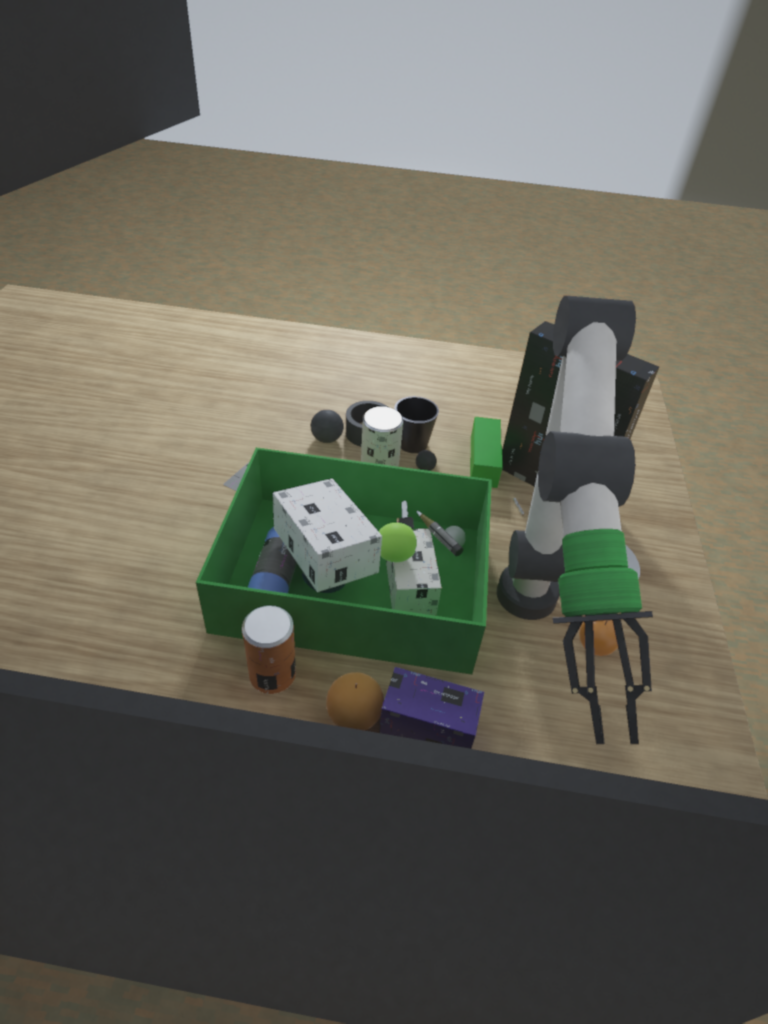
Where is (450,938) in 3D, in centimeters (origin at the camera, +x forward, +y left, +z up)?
(80.6, -8.0, -51.4)

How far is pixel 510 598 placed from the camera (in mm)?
1042

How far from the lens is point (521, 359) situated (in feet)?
5.29

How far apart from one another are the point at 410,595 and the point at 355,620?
10.9cm

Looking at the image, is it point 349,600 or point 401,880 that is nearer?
point 401,880

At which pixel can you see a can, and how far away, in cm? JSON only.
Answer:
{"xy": [381, 436], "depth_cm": 121.1}

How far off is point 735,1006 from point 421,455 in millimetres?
919

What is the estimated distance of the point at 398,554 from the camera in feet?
3.22

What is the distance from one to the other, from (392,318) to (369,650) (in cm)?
262.0

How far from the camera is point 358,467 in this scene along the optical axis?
1.12 meters

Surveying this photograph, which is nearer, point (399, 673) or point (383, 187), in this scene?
point (399, 673)

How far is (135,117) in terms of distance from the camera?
193.58 inches

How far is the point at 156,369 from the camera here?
1.49 meters

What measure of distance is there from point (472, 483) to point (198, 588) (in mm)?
471

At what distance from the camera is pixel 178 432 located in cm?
133.6

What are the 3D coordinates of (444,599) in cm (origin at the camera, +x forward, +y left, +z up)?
(107.1, -9.7, -14.0)

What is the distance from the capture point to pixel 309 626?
0.95m

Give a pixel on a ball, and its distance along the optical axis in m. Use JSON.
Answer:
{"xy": [426, 460], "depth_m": 1.265}

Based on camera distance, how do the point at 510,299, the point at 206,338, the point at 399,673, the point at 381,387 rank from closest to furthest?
1. the point at 399,673
2. the point at 381,387
3. the point at 206,338
4. the point at 510,299
